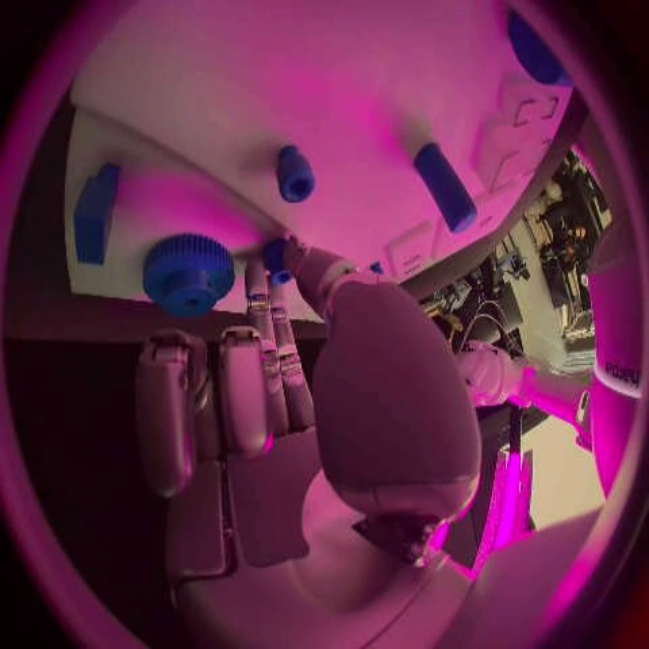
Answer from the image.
Query: What depth does the camera see point (246, 241) at? (Unit: centimeters)
Result: about 11.2 centimeters
Query: How far back from the lens is point (454, 196)? (Unit: centimeters)
Result: about 6.5 centimeters
Query: What's the distance from my viewpoint to point (239, 127)? (Unit: centimeters)
Result: about 4.4 centimeters
Query: Tell me how far it is between point (233, 262) and point (252, 175). (Unit: centimeters)
Result: about 6.8 centimeters
Query: What depth would a depth sensor at the camera report for point (252, 175)? (Unit: centimeters)
Result: about 6.4 centimeters
